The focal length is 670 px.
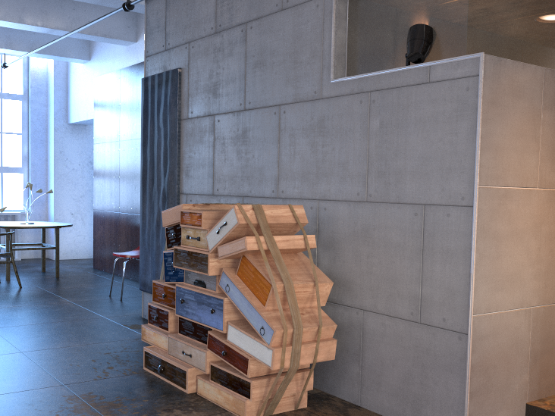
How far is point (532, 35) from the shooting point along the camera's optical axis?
13.4 ft

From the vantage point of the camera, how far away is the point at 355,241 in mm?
4352

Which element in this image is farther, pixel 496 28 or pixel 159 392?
pixel 159 392

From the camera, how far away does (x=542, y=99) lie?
12.6ft

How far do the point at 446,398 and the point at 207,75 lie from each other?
11.8ft

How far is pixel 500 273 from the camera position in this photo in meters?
3.69

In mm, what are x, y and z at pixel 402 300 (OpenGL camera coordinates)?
(755, -556, -3985)

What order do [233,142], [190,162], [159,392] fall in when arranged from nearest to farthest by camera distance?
[159,392] → [233,142] → [190,162]

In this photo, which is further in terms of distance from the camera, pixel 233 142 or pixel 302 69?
pixel 233 142

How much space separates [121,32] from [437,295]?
7443 millimetres

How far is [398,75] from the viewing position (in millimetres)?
4039

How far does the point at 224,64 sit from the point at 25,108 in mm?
8076

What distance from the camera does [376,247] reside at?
13.7 feet

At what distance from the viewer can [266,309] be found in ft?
13.1

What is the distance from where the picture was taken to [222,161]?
5784mm

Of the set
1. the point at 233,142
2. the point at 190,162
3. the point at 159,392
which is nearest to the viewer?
the point at 159,392

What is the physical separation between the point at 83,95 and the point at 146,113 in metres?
5.37

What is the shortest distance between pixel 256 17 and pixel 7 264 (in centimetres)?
621

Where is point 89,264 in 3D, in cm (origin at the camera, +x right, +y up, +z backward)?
(-330, -99, -1199)

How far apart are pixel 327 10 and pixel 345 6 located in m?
0.13

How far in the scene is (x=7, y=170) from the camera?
12.5 metres

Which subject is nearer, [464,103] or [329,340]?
[464,103]

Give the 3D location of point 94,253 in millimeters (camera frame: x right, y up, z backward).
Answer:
(-3049, -765, -11371)
